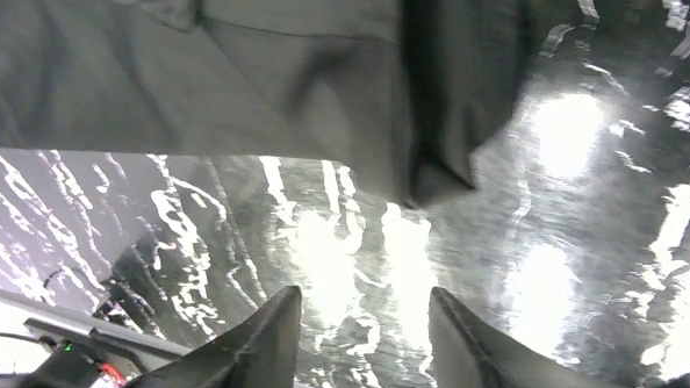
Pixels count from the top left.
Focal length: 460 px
lateral gap to the fabric seen at <375, 63> (cm; count right as positive) = +0.5
the fabric seen at <375, 63> distance from lens (cm) = 16.3
